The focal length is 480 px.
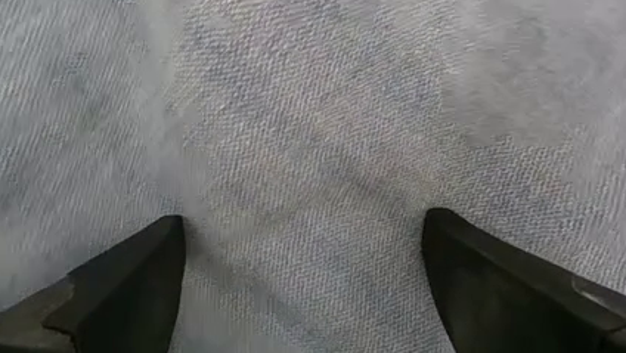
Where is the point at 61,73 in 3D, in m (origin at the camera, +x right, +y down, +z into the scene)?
(-0.057, -0.023, 0.101)

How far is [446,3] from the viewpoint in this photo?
111 millimetres

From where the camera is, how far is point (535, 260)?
0.279 ft

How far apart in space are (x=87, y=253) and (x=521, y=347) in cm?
9.2

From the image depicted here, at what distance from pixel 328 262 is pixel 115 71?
2.61 inches

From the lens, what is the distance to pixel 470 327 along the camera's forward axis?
0.091 meters

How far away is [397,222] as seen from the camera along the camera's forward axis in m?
0.115

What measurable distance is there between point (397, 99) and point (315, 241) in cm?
3.8

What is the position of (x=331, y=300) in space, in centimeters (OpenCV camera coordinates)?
(0.4, 2.9, 11.5)

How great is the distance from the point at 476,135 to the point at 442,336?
0.048m

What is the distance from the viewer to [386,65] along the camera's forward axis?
0.110 metres

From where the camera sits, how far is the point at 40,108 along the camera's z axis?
10.1 cm

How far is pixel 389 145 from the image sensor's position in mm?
111

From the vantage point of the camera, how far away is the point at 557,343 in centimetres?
7.0

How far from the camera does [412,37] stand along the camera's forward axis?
0.111 meters

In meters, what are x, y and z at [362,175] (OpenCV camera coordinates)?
(0.011, 0.000, 0.111)

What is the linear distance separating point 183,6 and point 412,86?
0.181ft

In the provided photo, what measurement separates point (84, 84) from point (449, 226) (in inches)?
3.36
